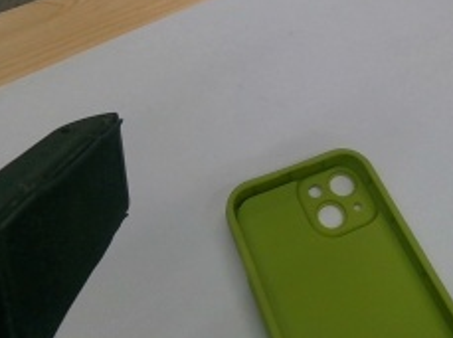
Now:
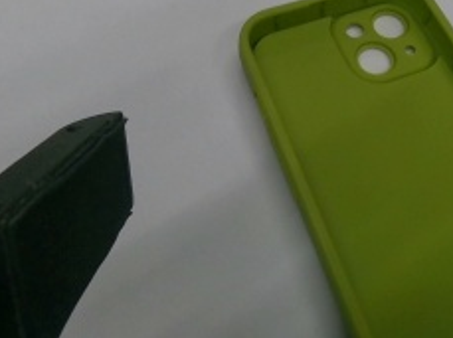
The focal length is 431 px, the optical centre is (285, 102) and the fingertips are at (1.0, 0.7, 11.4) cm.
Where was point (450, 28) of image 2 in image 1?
[384, 191]
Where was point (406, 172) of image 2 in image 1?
[355, 313]
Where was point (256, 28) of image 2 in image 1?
[239, 196]
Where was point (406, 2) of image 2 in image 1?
[354, 166]
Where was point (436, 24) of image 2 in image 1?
[375, 186]
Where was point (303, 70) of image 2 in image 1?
[275, 227]
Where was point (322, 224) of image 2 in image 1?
out of view
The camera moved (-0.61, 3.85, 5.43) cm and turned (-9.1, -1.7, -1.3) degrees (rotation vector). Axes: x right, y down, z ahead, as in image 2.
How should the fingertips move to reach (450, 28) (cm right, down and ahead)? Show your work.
Match in image 1: (384, 191)
Lens distortion: small
With the camera's turn undone = (384, 191) rotated by (9.1, 1.7, 1.3) degrees = (394, 124)
Parallax in y = 124 - 28 = 96 px
Pixels from centre = 124 - 102 = 22 px
Depth = (focal length * move down - pixels from centre * move ahead) / parallax = (431 * 3.85 - 22 * 5.43) / 96 = (1659.35 - 119.46) / 96 = 1539.89 / 96 = 16.0 cm
Right of the camera = (x - centre x) * depth / focal length = (450 - 285) * 16.0 / 431 = 6.1 cm
Down from the camera = (y - centre y) * depth / focal length = (28 - 102) * 16.0 / 431 = -2.7 cm
From the fingertips = (right, down, depth) - fingertips = (6.1, -2.7, 16.0) - (1.0, 0.7, 11.4) = (5.1, -3.4, 4.6) cm
If I closed now, would that point be between the fingertips? no
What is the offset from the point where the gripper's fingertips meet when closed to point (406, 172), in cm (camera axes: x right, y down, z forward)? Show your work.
Match in image 1: (355, 313)
Lens distortion: small
With the camera's turn undone = (355, 313) rotated by (9.1, 1.7, 1.3) degrees = (360, 236)
Parallax in y = 236 - 172 = 64 px
Pixels from centre = 236 - 102 = 134 px
Depth = (focal length * move down - pixels from centre * move ahead) / parallax = (431 * 3.85 - 134 * 5.43) / 64 = (1659.35 - 727.62) / 64 = 931.73 / 64 = 14.6 cm
Right of the camera = (x - centre x) * depth / focal length = (406 - 285) * 14.6 / 431 = 4.1 cm
Down from the camera = (y - centre y) * depth / focal length = (172 - 102) * 14.6 / 431 = 2.4 cm
From the fingertips = (right, down, depth) - fingertips = (4.1, 2.4, 14.6) - (1.0, 0.7, 11.4) = (3.1, 1.7, 3.2) cm
If I closed now, would that point be between the fingertips? no
